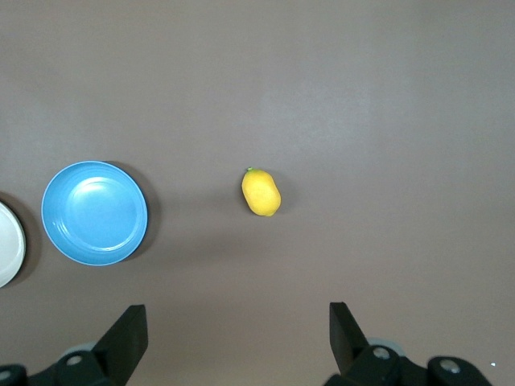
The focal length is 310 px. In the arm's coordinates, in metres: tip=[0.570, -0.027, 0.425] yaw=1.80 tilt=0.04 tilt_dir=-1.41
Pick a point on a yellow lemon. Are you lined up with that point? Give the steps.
Yellow lemon: pixel (261, 191)
Where the gripper would land: (259, 204)
Error right in the image ≈ 0.004 m
Error up in the image ≈ 0.023 m
Image right, in the arm's axes = (cos(yaw), sin(yaw)) = (cos(1.80), sin(1.80)) = (-0.227, 0.974)
Image up, in the arm's axes = (-sin(yaw), cos(yaw)) = (-0.974, -0.227)
Move = error right * image right + error up * image up = 0.004 * (-0.227, 0.974) + 0.023 * (-0.974, -0.227) = (-0.023, -0.001) m
Target = tip + move = (0.570, -0.027) + (-0.023, -0.001) = (0.547, -0.028) m
Length of the move = sqrt((-0.023)^2 + (-0.001)^2) = 0.023 m
Lined up (within 0.02 m)? 0.023 >= 0.02, so no
